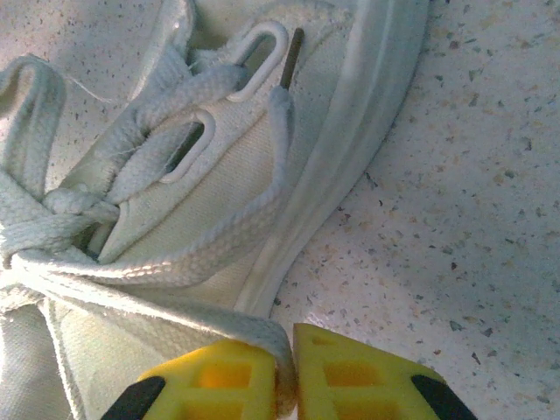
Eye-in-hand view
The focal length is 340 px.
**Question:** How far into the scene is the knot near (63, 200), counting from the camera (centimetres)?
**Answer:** about 9.1 centimetres

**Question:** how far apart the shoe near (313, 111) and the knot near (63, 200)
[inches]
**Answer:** about 2.8 inches

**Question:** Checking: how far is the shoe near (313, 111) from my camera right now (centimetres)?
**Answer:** about 9.6 centimetres

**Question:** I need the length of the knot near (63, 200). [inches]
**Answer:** about 0.8 inches

